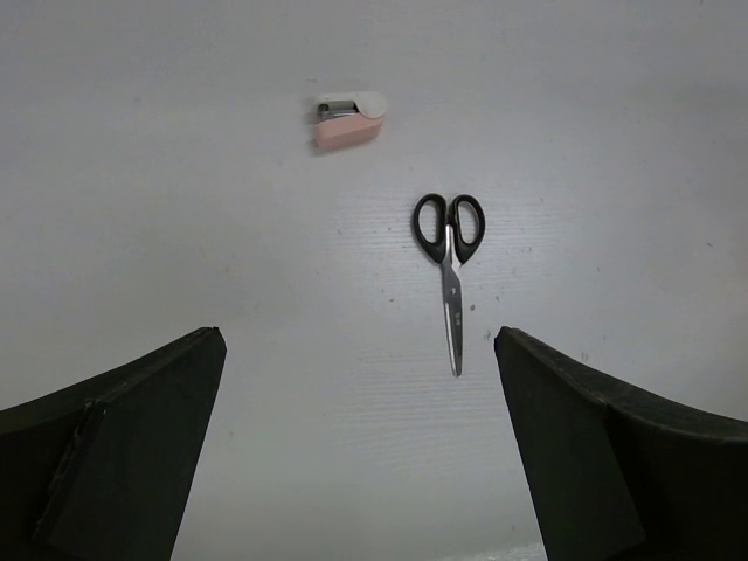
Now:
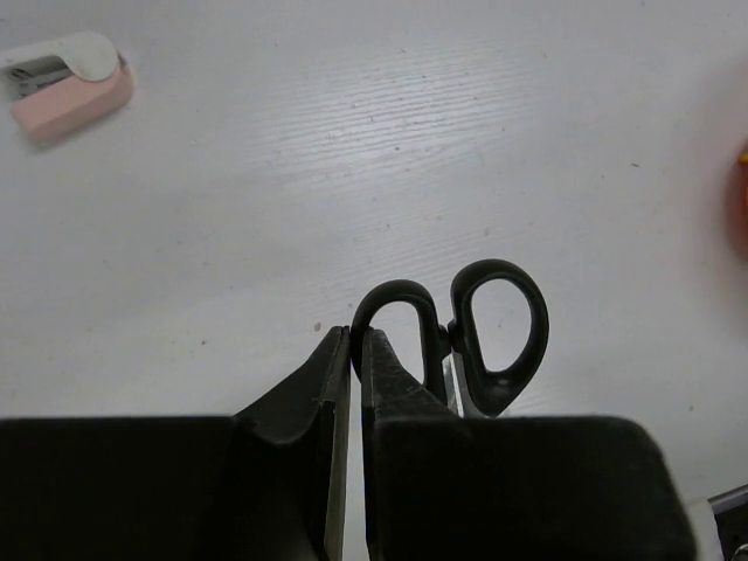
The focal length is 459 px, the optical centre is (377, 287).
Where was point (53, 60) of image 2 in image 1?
[349, 103]
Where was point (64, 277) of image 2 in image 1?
[311, 235]
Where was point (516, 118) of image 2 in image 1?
[625, 195]
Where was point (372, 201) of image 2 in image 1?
[522, 229]
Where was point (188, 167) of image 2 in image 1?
[405, 183]
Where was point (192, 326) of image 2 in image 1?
[387, 286]
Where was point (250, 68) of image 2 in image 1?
[454, 132]
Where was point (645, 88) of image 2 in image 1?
[718, 193]
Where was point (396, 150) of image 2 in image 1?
[542, 200]
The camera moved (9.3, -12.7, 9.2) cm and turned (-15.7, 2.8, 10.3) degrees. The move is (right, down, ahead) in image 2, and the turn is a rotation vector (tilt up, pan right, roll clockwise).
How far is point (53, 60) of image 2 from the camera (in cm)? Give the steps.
Match in image 1: (349, 103)
Lens distortion: small
Corrected for the turn = (349, 103) rotated by (15.7, -2.8, -10.3) degrees = (269, -55)
Shift in x = 269 - 53 = 216 px
Pixels from centre = 269 - 377 = -108 px
Depth = (focal length * move right - pixels from centre * move ahead) / shift = (459 * 9.3 - (-108) * 9.2) / 216 = (4268.7 - (-993.6)) / 216 = 5262.3 / 216 = 24.4 cm
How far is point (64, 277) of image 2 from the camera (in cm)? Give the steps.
Match in image 1: (311, 235)
Lens distortion: small
Corrected for the turn = (311, 235) rotated by (15.7, -2.8, -10.3) degrees = (262, 116)
Shift in x = 262 - 64 = 198 px
Pixels from centre = 262 - 377 = -115 px
Depth = (focal length * move right - pixels from centre * move ahead) / shift = (459 * 9.3 - (-115) * 9.2) / 198 = (4268.7 - (-1058)) / 198 = 5326.7 / 198 = 26.9 cm
